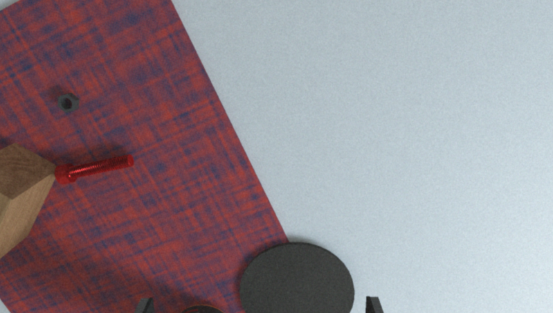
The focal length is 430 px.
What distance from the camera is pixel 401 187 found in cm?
33.7

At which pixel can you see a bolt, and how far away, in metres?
[91, 168], 0.330 metres

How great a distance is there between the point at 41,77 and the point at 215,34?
0.14 meters

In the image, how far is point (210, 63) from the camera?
313 millimetres

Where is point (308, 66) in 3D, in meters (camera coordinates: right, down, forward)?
(0.023, -0.065, 0.310)

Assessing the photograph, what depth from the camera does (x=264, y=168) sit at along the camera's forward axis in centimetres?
33.8

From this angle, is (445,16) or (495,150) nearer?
(445,16)

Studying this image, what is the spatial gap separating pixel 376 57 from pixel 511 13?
0.305 feet

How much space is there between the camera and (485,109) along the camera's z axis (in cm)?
31.3

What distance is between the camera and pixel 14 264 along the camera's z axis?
0.38 metres

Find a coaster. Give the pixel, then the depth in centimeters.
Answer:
[297,286], 36.5 centimeters

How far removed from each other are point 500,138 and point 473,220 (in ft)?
0.23

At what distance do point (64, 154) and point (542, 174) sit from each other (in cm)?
37.2

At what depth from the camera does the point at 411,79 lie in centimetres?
30.9

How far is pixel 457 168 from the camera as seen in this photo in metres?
0.33

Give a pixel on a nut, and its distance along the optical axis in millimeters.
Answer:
[64,104], 324 millimeters

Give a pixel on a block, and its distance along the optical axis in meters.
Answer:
[12, 198], 0.288 meters

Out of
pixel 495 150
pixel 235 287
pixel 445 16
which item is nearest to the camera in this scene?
pixel 445 16

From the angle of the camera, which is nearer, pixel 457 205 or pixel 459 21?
pixel 459 21

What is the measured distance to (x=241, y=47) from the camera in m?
0.31

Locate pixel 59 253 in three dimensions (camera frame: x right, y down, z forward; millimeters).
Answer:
(-189, 85, 372)
